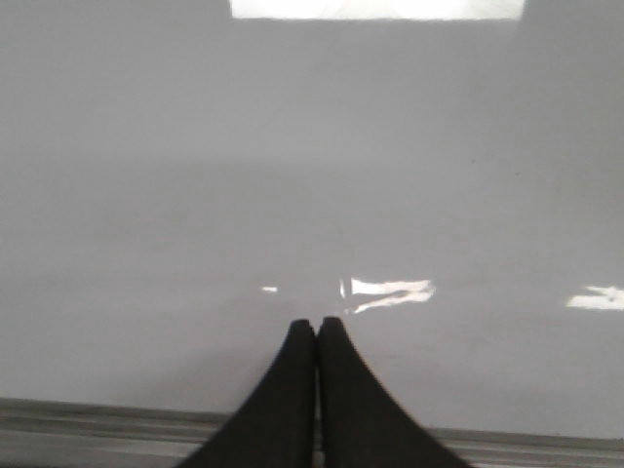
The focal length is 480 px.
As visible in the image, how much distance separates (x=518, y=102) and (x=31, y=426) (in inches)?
6.88

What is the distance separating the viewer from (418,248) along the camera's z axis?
5.83 inches

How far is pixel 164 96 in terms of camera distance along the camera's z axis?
5.93 inches

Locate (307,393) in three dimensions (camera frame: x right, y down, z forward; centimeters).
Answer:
(-0.1, 2.9, 8.1)

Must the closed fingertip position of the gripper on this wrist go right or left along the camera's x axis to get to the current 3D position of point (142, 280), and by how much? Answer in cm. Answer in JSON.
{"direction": "left", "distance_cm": 5.4}

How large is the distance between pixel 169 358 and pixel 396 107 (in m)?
0.104

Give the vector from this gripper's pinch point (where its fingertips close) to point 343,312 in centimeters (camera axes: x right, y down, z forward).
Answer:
(0.8, -0.5, 2.9)

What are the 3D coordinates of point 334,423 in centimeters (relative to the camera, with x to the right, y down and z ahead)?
(0.3, 3.0, 7.2)

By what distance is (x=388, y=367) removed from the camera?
0.145 m

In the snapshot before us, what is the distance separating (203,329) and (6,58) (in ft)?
0.344

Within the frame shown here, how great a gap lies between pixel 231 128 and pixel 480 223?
0.083 m

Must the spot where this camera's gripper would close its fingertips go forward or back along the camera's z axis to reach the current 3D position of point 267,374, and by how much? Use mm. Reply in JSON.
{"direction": "back", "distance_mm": 30}

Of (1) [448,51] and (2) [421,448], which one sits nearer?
(2) [421,448]

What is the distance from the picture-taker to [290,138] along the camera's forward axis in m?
0.150

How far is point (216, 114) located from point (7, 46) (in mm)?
69

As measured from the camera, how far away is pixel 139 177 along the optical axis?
0.489 ft

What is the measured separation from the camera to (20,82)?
150 mm

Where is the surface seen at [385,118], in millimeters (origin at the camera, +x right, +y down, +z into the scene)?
(22, -33, 151)

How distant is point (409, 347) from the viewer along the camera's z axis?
0.145m

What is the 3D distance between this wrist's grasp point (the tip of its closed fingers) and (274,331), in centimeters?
3.1

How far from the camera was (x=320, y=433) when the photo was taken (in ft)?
0.304

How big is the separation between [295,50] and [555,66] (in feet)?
0.268

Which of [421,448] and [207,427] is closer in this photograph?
[421,448]

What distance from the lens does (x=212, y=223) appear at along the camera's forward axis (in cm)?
14.8
